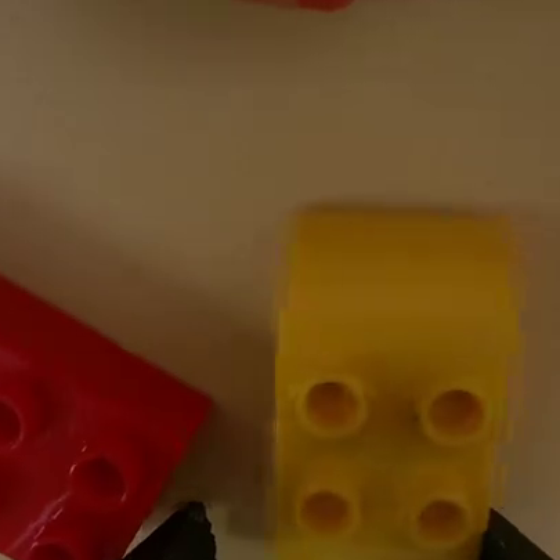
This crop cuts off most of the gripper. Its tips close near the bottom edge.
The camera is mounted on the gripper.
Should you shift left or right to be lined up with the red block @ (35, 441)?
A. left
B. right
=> A
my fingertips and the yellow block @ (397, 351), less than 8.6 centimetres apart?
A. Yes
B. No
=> A
